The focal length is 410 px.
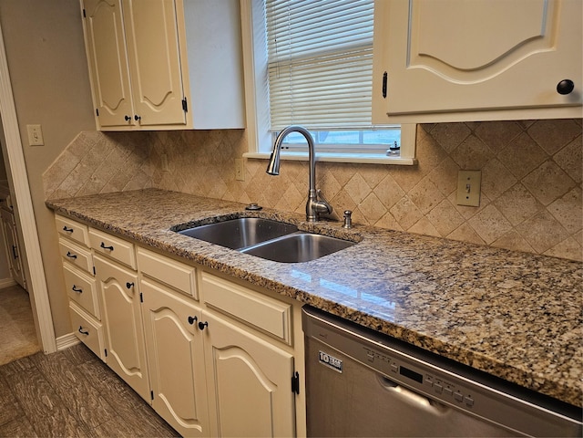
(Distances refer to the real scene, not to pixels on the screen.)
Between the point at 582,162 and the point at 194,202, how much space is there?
1713 millimetres

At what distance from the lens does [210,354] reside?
140cm

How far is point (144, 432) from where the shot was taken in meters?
1.80

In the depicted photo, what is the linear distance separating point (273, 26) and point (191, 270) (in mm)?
1204

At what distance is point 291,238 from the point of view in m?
1.59

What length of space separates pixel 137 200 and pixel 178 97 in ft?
2.47

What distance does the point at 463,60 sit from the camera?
919 millimetres

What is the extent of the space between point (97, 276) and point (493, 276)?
1.82 m

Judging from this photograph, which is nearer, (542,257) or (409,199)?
(542,257)

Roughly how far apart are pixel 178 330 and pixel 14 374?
1.39 m

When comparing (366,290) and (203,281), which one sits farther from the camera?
(203,281)

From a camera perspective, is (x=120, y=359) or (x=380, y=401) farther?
(x=120, y=359)

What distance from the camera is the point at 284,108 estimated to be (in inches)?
76.1

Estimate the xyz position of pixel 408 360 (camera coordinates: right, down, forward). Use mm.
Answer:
(227, 275, 786)

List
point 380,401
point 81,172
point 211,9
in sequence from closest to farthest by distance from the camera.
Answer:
point 380,401
point 211,9
point 81,172

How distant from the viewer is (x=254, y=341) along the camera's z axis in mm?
1202

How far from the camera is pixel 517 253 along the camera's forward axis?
1206 mm

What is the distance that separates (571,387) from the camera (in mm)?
603

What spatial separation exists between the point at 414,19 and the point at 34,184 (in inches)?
85.4

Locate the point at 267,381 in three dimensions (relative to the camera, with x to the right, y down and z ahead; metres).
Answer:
(-0.07, 0.48, 1.20)

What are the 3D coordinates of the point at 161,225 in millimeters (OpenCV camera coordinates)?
(-540, 28, 1686)

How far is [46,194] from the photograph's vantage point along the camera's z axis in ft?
7.59

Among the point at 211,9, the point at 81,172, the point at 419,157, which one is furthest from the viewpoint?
the point at 81,172
